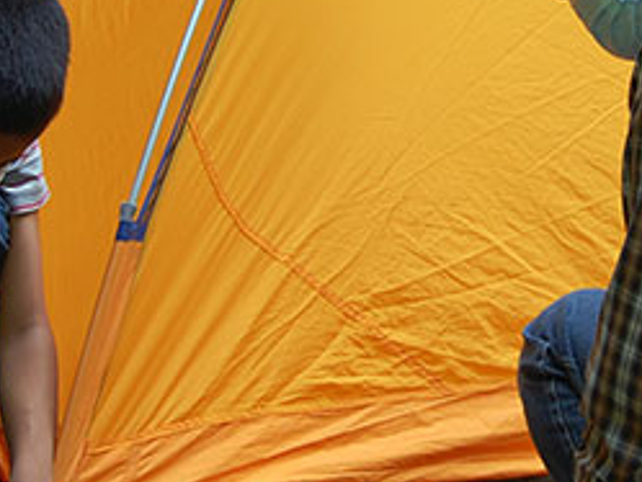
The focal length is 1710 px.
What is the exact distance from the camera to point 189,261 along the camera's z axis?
113 inches

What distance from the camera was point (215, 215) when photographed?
2924mm

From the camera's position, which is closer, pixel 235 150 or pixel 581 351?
pixel 581 351

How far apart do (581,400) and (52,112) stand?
31.1 inches

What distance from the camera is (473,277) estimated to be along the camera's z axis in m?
3.02

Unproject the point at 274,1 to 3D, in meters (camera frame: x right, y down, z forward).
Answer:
(-0.08, -0.43, 3.06)

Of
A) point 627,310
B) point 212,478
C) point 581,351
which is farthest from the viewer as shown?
point 212,478

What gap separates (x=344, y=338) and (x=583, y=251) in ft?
1.65

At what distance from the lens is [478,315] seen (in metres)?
3.01

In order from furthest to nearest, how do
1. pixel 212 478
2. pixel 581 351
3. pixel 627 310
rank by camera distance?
pixel 212 478, pixel 581 351, pixel 627 310

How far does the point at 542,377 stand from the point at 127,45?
1148 millimetres

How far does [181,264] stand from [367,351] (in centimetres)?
35

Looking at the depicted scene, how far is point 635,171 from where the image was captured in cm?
184

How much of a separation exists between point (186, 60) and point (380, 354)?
61 centimetres

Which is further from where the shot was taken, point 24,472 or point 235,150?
point 235,150

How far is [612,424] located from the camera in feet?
6.24

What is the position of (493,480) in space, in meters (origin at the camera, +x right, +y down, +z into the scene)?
(0.30, 0.41, 2.94)

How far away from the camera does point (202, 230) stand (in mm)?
2909

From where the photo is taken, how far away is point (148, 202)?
2883 millimetres

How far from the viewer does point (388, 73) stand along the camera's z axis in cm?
305

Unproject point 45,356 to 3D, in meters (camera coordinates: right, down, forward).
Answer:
(-0.40, 0.17, 2.54)

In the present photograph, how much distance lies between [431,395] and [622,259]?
1.10m

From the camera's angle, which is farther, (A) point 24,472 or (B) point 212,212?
(B) point 212,212
